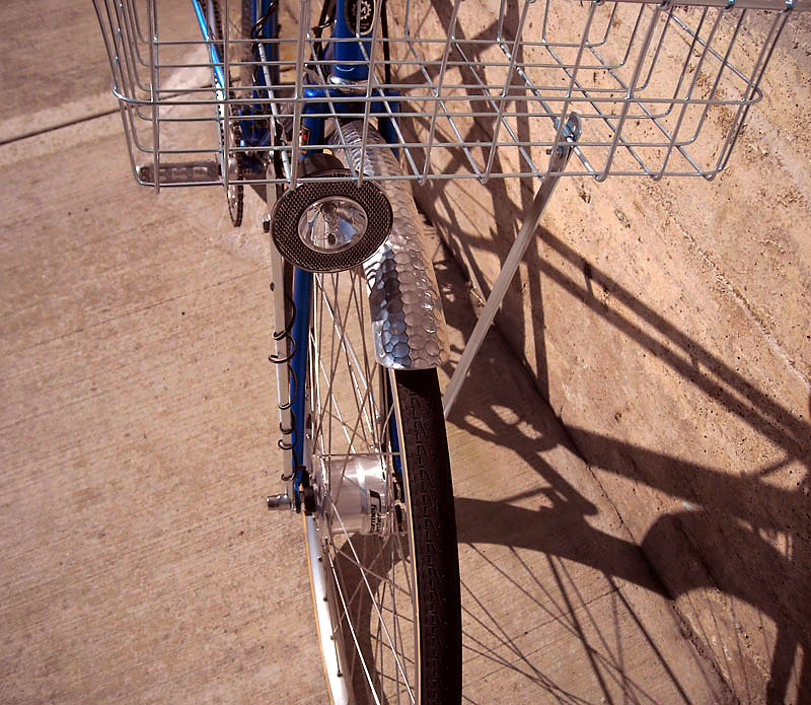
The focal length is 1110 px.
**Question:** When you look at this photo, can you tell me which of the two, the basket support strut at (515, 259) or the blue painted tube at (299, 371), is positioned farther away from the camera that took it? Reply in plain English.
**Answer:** The blue painted tube is the more distant one.

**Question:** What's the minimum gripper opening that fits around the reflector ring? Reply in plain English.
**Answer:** Around 8.4 cm, I'd say.

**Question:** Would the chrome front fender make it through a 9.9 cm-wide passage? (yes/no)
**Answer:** Yes.

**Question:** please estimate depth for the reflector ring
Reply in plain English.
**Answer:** It's roughly 75.2 cm from the lens.

